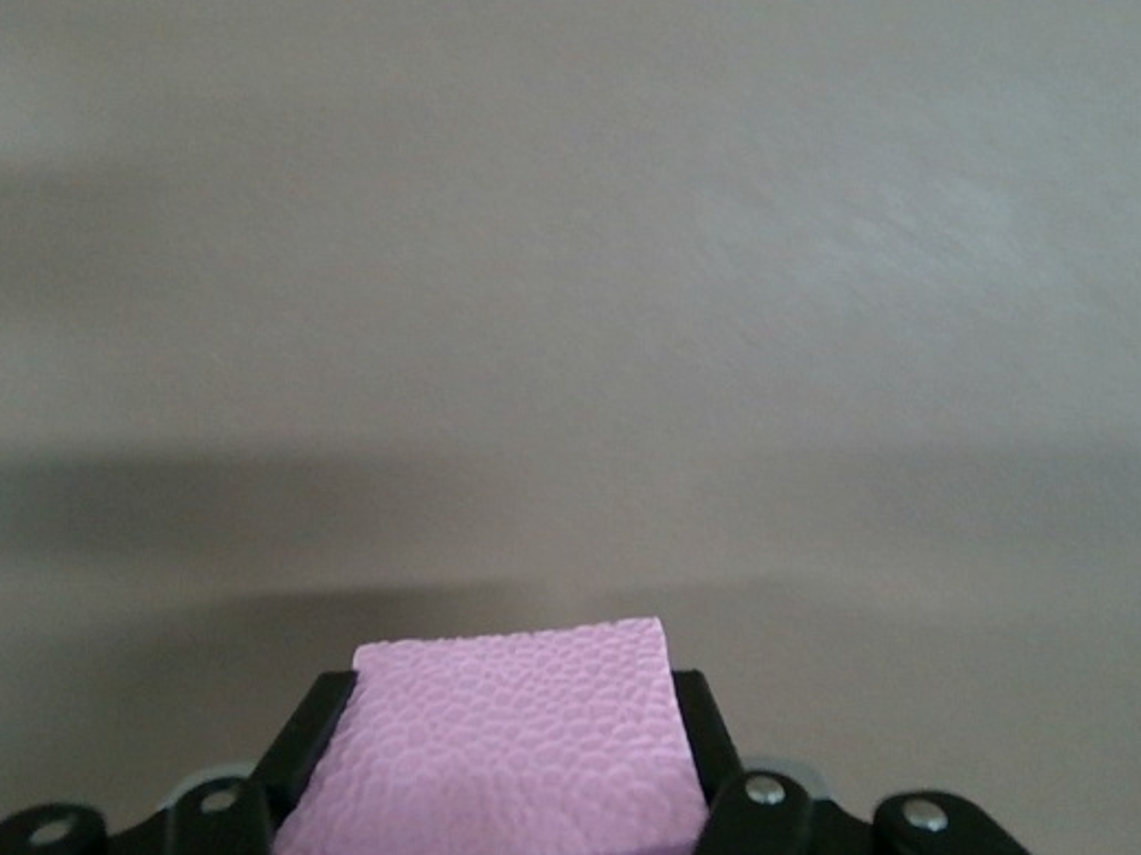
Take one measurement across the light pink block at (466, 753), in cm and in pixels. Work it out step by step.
True span ~ 5.5 cm
Opposite edges: (318, 767), (683, 734)
Span in the image = sqrt((683 - 318)**2 + (767 - 734)**2) = 366 px
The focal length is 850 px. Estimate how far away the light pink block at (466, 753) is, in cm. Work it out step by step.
Depth = focal length * true span / span in the image = 850 * 5.5 / 366 = 12.8 cm
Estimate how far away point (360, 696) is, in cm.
14.1
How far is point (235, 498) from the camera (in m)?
0.254
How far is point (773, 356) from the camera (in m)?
0.258
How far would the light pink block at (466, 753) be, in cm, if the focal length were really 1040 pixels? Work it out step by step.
Depth = focal length * true span / span in the image = 1040 * 5.5 / 366 = 15.6 cm
